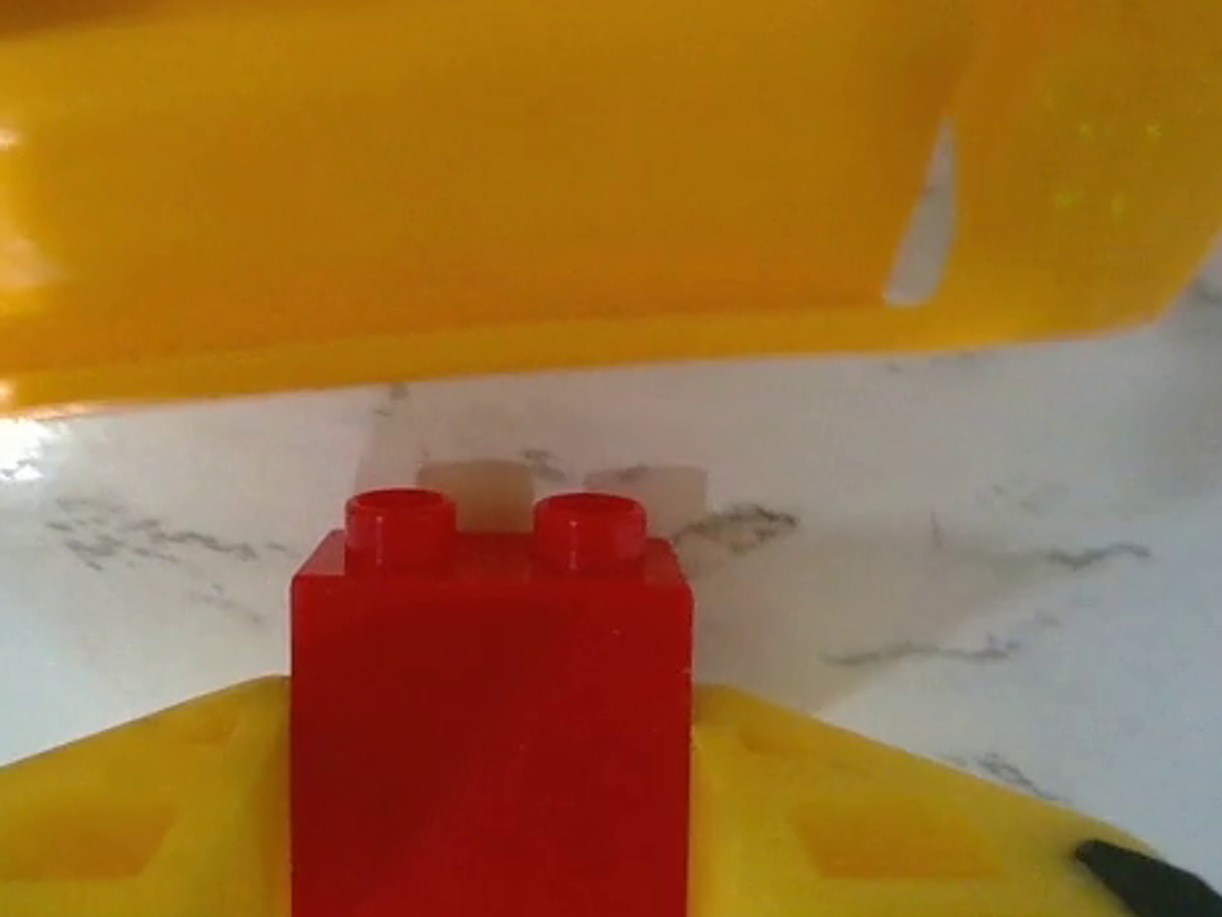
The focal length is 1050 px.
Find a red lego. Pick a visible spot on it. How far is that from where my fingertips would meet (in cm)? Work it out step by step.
Where the fingertips would meet: at (488, 739), depth ≈ 9.3 cm
Red lego: at (489, 727), depth ≈ 8.0 cm
Ahead = object depth − fingertip depth = 8.0 − 9.3 = -1.3 cm
Right of the fingertips ≈ 0.0 cm
Down from the fingertips ≈ -0.6 cm
Straight-line distance = √(ahead² + right² + down²) = √((-1.3)² + 0.0² + (-0.6)²) = 1.4 cm
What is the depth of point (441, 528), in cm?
8.6
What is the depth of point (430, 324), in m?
0.063
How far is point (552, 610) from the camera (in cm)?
8.0
